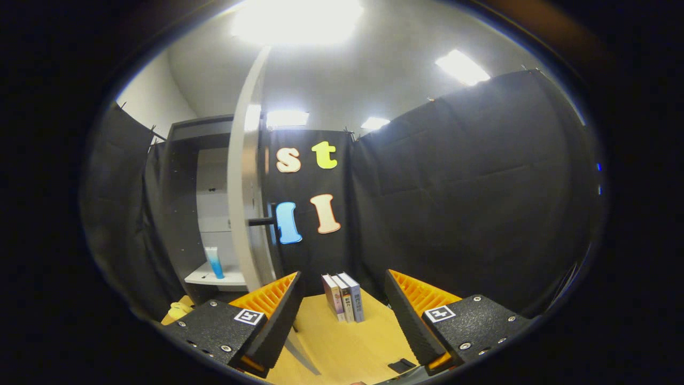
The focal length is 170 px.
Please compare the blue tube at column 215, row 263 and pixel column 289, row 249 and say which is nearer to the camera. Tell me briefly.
That's the blue tube at column 215, row 263.

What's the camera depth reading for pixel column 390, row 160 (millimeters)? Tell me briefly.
Somewhere near 1065 mm.

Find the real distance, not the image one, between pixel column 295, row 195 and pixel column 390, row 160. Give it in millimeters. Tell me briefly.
About 688 mm, straight-line.

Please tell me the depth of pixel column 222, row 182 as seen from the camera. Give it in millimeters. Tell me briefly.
The camera is 659 mm from pixel column 222, row 182.

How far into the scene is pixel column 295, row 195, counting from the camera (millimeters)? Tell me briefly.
1160 mm from the camera.

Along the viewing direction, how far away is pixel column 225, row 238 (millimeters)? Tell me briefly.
Somewhere near 627 mm.

